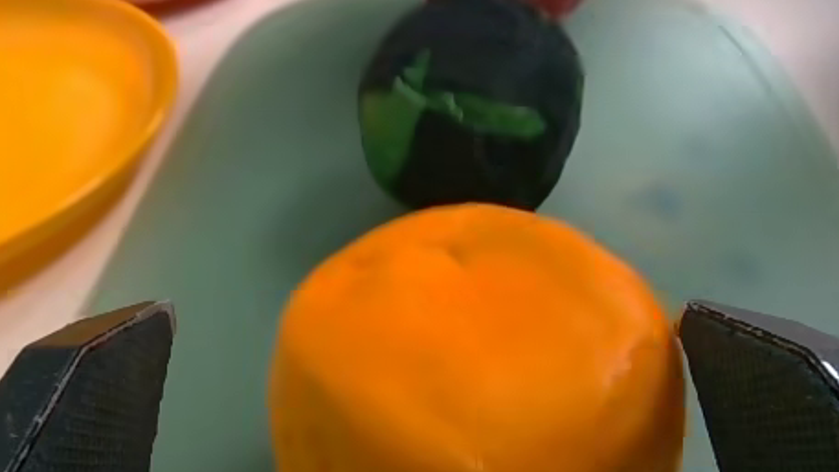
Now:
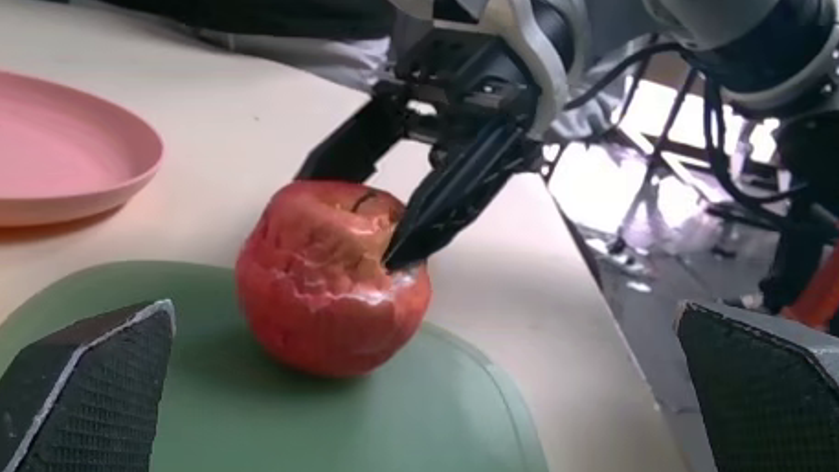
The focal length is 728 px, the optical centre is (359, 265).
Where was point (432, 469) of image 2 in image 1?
[667, 114]
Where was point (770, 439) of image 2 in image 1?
on the gripper
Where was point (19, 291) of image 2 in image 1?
[214, 43]
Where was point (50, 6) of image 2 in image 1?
out of view
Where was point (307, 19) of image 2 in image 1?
out of view
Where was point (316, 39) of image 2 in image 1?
out of view
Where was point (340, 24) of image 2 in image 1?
out of view
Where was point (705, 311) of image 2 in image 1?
on the gripper
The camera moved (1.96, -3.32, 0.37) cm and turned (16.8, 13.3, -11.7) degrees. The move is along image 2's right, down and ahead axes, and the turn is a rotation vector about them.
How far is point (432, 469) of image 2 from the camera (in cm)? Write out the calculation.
Same point in image 1: (667, 114)
Lens distortion: small
Without the rotation = (667, 114) rotated by (-16.8, -13.3, 11.7) degrees = (482, 376)
Parallax in y = 376 - 469 = -93 px
Pixels from centre = 376 - 265 = 111 px
Depth = (focal length * move down - pixels from centre * move ahead) / parallax = (728 * (-3.32) - 111 * 0.37) / (-93) = (-2416.96 - 41.07) / (-93) = -2458.03 / (-93) = 26.4 cm
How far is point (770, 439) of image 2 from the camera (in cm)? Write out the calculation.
Same point in image 1: it moves with the camera, so can't triangulate
Depth by eye: about 7.9 cm
